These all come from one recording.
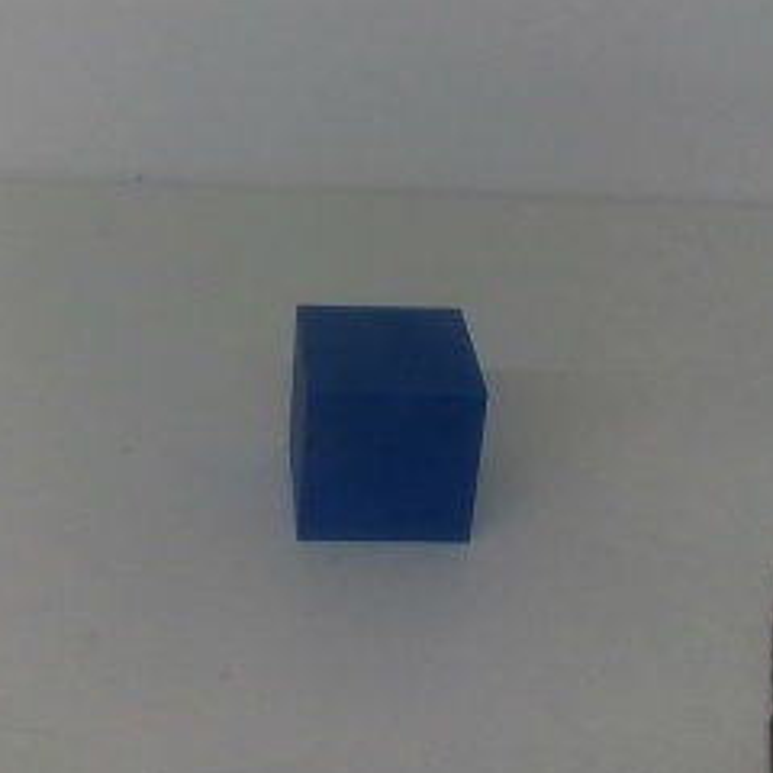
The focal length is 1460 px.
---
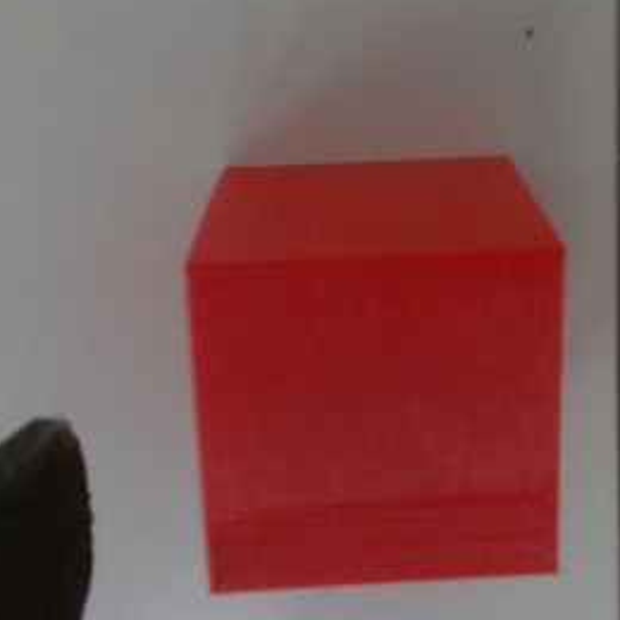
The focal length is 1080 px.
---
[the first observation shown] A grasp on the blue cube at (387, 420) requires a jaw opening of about 5.2 cm.
